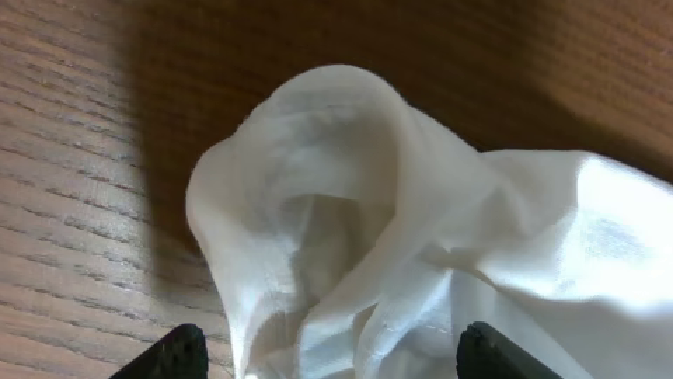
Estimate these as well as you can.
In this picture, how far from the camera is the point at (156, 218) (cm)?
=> 10.6
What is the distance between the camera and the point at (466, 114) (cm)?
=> 10.9
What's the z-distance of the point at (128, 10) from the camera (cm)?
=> 9.0
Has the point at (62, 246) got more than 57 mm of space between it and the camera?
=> Yes
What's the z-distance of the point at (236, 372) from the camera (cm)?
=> 11.7
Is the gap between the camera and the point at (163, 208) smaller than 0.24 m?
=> Yes
